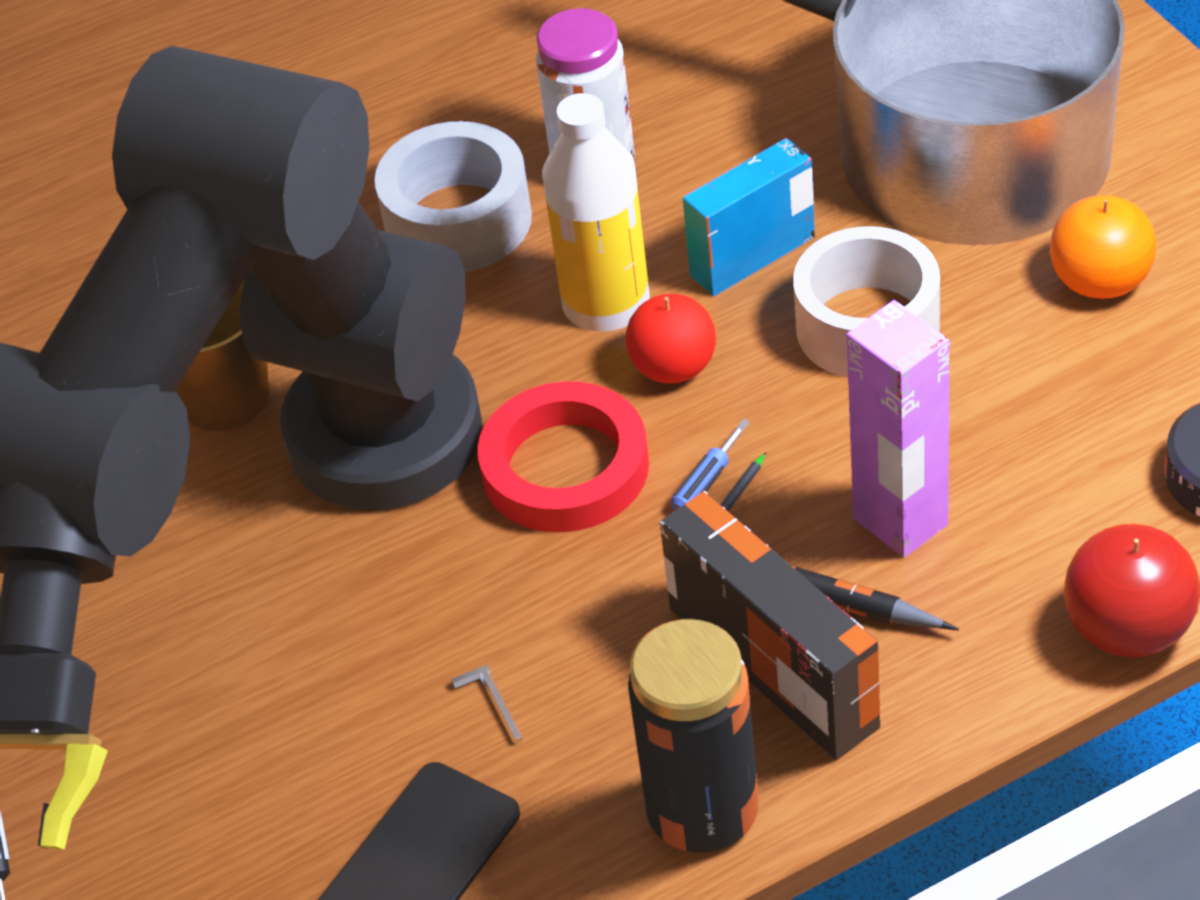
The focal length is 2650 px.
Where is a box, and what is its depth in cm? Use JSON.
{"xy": [774, 624], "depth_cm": 154.9}
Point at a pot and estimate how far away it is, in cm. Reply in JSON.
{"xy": [975, 85], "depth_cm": 196.3}
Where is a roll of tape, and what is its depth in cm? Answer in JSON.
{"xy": [455, 165], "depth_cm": 193.7}
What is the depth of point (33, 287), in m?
1.92
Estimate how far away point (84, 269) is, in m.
1.93
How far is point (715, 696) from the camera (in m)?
1.45
